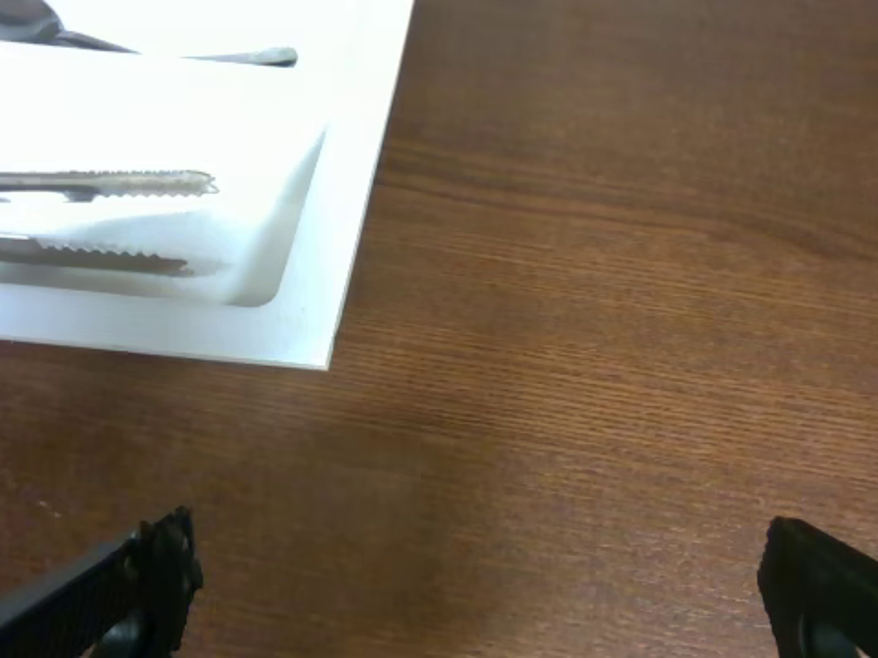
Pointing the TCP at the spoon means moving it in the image up.
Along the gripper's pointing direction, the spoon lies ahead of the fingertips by 0.24 meters.
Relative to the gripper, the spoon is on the left.
